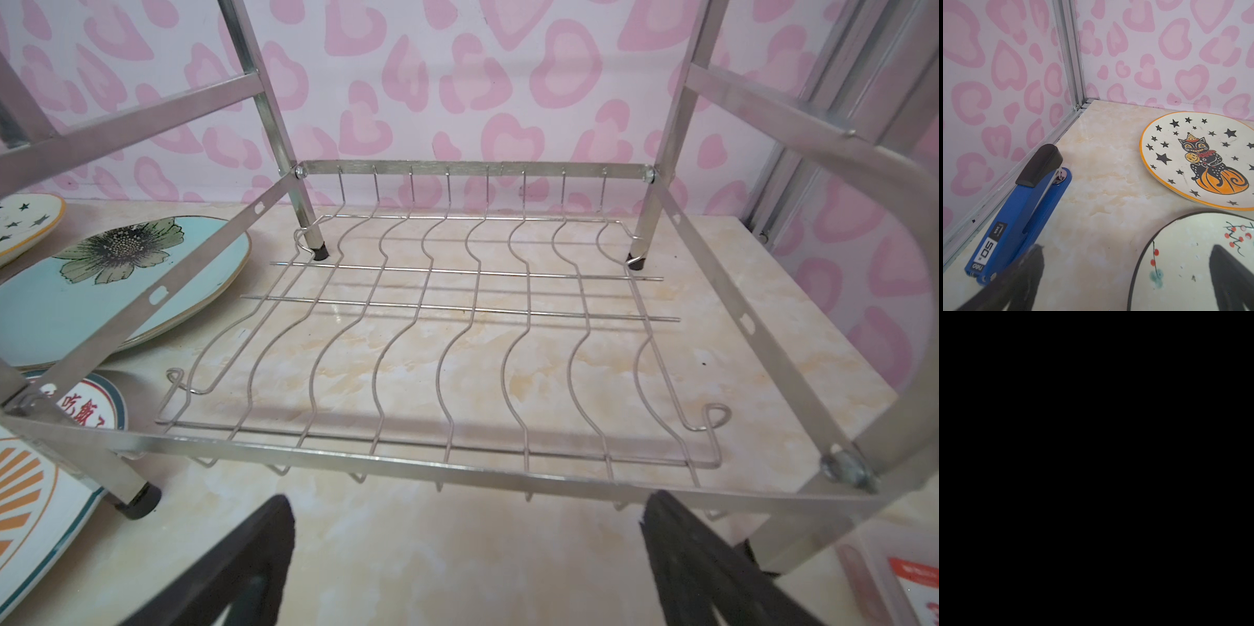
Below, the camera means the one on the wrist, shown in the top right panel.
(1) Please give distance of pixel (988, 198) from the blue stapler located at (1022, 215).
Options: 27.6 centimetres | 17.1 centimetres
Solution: 17.1 centimetres
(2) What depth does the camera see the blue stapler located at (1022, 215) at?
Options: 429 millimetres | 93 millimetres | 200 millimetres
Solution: 200 millimetres
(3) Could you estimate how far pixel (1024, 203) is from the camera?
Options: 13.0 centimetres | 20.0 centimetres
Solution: 20.0 centimetres
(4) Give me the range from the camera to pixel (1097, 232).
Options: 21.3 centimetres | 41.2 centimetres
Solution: 21.3 centimetres
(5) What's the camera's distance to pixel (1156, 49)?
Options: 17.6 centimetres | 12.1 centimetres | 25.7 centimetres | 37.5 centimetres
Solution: 37.5 centimetres
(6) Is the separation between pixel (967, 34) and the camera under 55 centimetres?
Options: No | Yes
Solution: Yes
